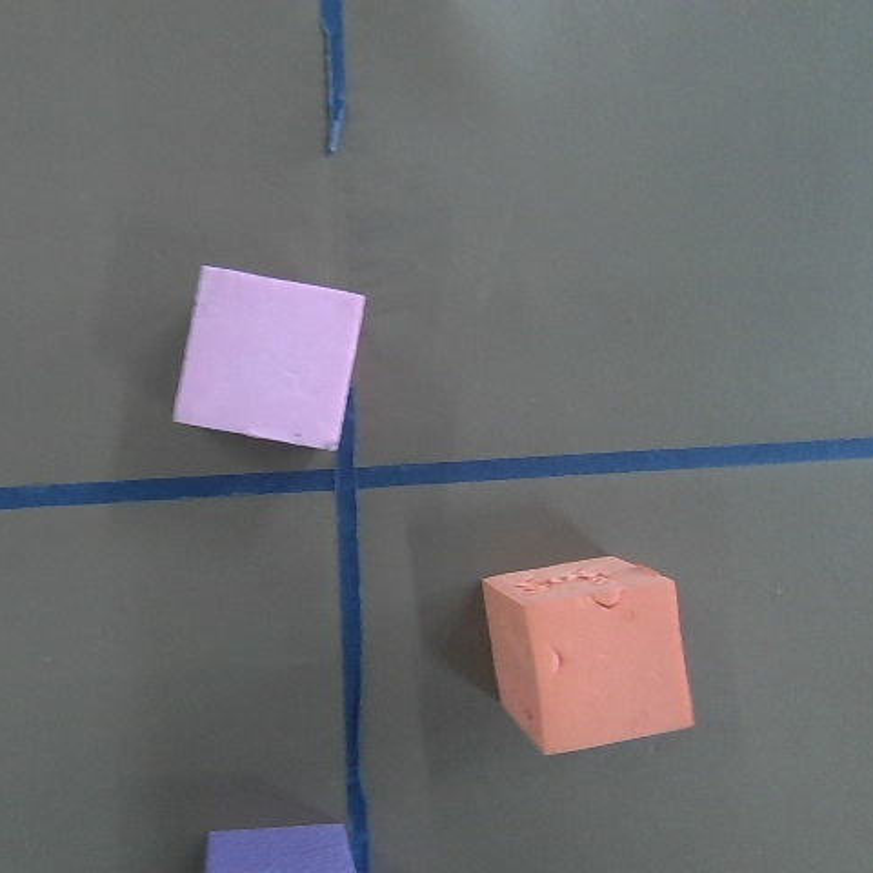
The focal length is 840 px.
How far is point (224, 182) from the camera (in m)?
0.390
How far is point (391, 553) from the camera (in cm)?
39.8
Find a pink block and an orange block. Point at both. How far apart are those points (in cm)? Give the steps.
Pink block: at (270, 355), depth: about 33.4 cm
Orange block: at (584, 632), depth: about 34.0 cm
Offset across the image: about 16.8 cm
Depth offset = 34.0 - 33.4 = 0.6 cm
Total distance = sqrt(offset across the image^2 + depth offset^2) = sqrt(16.8^2 + 0.6^2) = 16.8 cm
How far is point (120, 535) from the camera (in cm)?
38.8
